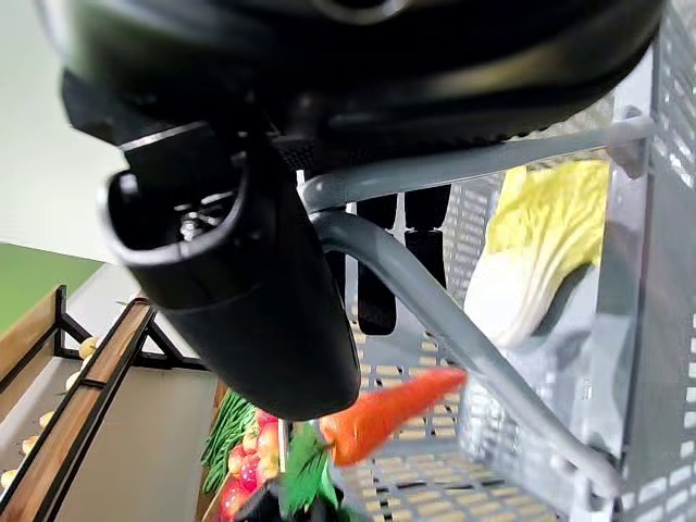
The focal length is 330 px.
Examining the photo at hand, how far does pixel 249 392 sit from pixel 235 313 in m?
0.030

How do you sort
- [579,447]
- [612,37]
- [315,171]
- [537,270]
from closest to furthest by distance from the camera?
[612,37], [315,171], [579,447], [537,270]

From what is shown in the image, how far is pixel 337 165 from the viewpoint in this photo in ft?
0.244

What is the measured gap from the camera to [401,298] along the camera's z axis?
91 mm

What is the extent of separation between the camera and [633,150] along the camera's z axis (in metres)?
0.146

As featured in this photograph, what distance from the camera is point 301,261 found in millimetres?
63

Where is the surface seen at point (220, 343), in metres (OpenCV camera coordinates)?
(-0.026, 0.014, 0.066)

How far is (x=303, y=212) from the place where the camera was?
0.065 meters

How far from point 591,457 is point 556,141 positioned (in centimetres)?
12.3

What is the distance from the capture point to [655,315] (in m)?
0.153

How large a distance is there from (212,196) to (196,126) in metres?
0.011

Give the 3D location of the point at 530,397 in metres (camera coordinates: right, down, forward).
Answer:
(0.068, 0.046, 0.122)

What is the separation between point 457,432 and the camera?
0.352 meters

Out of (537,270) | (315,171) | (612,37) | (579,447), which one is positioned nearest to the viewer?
(612,37)

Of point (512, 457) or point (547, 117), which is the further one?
point (512, 457)

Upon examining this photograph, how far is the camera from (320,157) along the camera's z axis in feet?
0.218

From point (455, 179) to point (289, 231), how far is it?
5.0 centimetres

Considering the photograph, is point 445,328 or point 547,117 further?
point 445,328

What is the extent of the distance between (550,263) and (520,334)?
2.68 inches

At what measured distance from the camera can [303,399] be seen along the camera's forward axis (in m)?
0.086

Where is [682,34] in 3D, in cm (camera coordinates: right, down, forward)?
(17.5, -12.4, 16.4)
